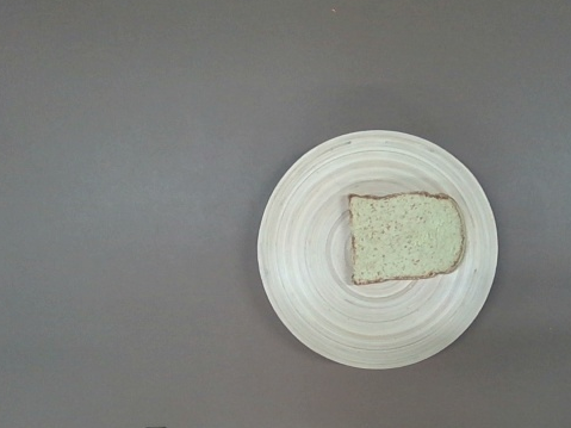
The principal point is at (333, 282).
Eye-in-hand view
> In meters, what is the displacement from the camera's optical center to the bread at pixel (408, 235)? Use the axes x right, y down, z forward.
0.094, -0.060, 0.589
